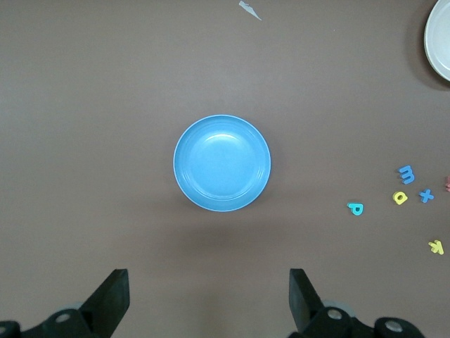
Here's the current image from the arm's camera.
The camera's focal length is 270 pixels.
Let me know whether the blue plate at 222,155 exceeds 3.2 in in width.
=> Yes.
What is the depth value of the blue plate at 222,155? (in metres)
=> 0.566 m.
